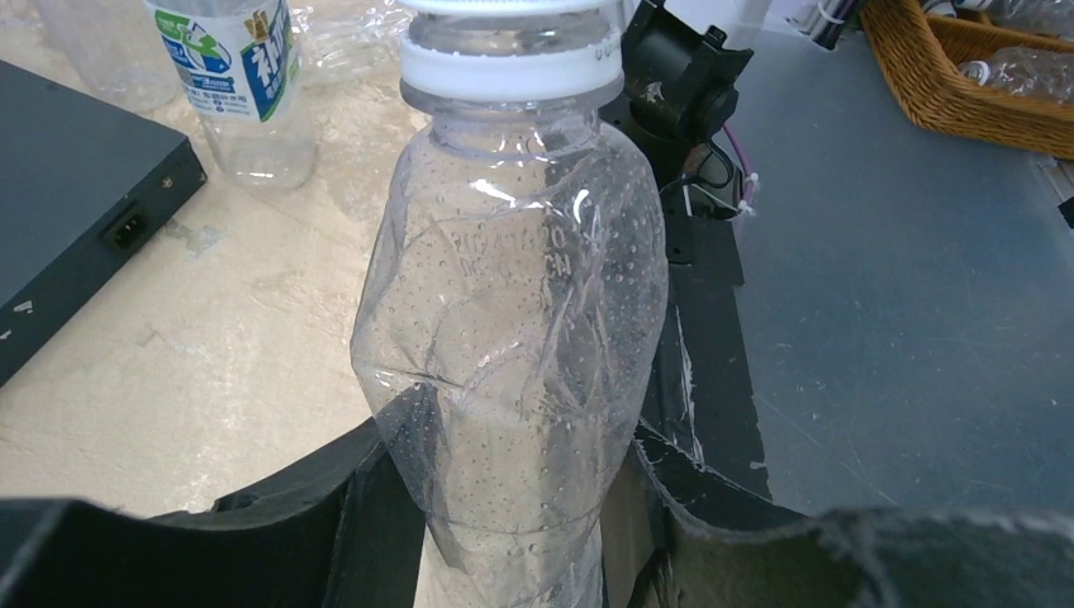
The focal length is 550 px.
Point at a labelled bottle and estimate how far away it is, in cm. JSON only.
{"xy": [229, 37], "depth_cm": 30.3}
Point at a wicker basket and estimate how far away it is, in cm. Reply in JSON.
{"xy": [922, 44], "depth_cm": 58.4}
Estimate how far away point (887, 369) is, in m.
0.430
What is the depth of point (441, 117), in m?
0.077
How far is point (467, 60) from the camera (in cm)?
7.0
